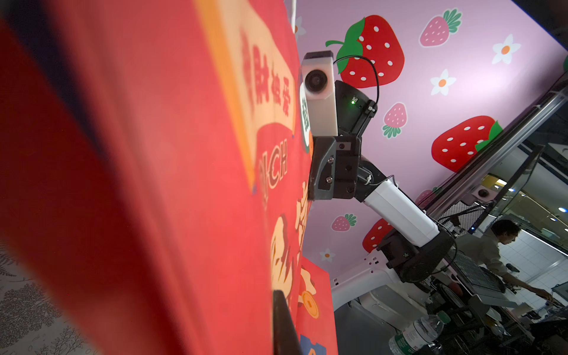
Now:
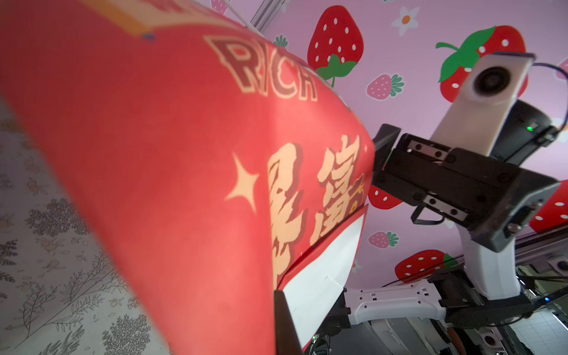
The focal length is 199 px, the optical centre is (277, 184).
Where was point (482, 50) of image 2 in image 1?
[361, 39]
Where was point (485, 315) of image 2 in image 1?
[425, 262]
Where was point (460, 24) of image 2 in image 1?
[338, 22]
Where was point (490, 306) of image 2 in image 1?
[423, 252]
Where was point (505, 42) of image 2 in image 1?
[376, 28]
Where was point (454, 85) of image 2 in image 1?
[352, 73]
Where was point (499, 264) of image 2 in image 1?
[413, 218]
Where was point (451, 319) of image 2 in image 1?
[402, 277]
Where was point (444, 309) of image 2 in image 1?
[392, 270]
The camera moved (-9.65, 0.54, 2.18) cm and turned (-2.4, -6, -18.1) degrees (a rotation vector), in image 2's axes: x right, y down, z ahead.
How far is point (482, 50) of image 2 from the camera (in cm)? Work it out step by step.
Same point in image 1: (361, 39)
Lens distortion: small, but non-square pixels can throw off triangulation
Depth by eye ≈ 47.3 cm
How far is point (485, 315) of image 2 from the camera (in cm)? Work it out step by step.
Same point in image 1: (425, 262)
Lens distortion: small, but non-square pixels can throw off triangulation
Depth by eye ≈ 36.4 cm
